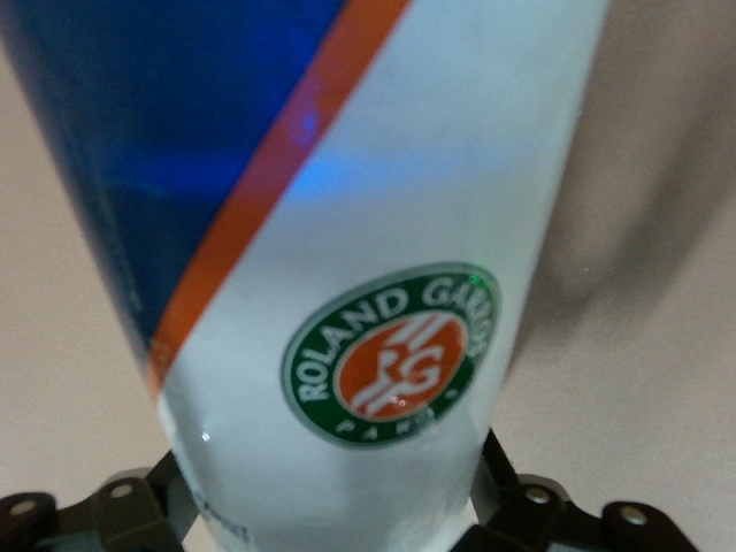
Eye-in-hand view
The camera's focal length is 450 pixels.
### Q: lateral offset of the ball can at x=380, y=229 from the end effector's fingertips. Report lengths in millimeters.
Right 12 millimeters.

### I want to point straight at the ball can at x=380, y=229. In my camera view, up or down?
Options: down | up
up

